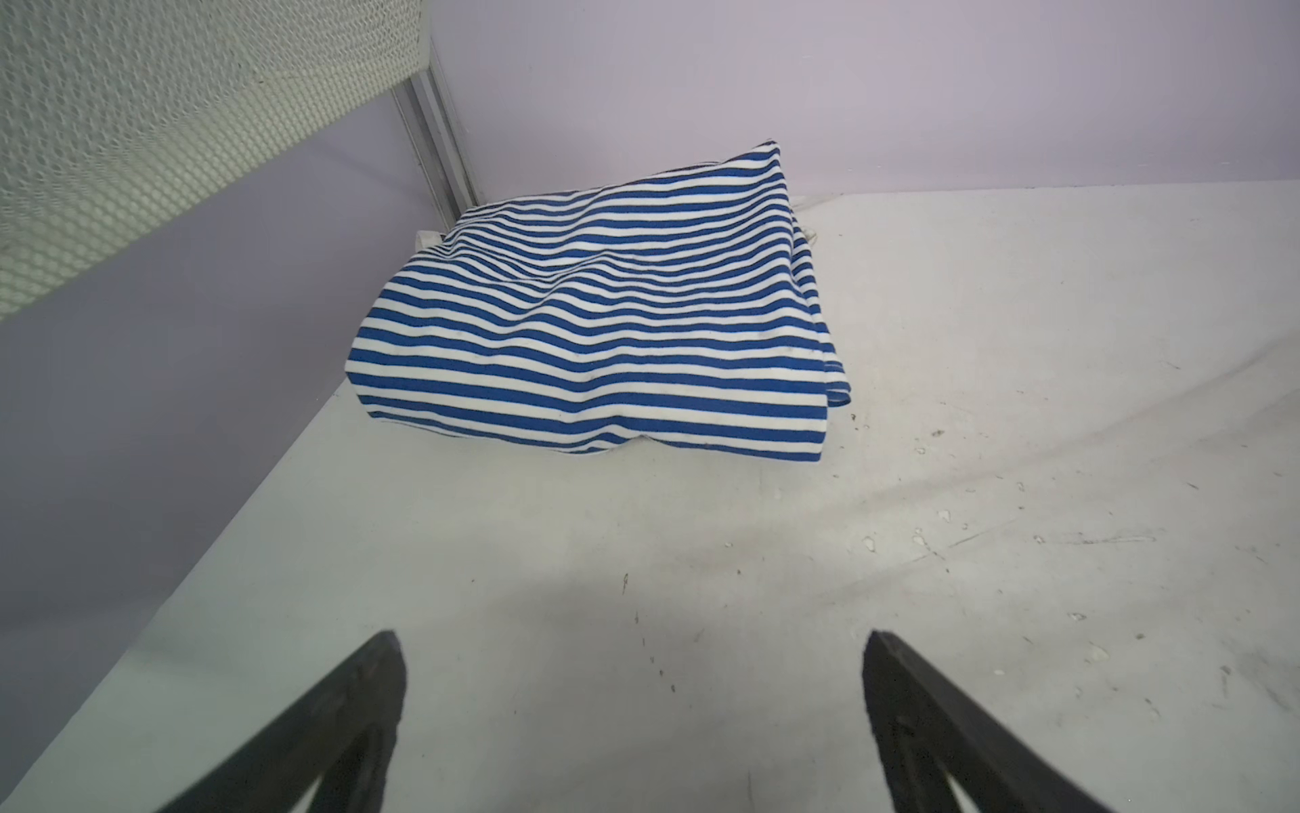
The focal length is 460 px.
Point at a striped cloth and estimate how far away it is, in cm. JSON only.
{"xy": [598, 317], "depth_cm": 21.1}
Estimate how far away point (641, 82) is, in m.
0.365
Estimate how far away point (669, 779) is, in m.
0.140
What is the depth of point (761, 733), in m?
0.145
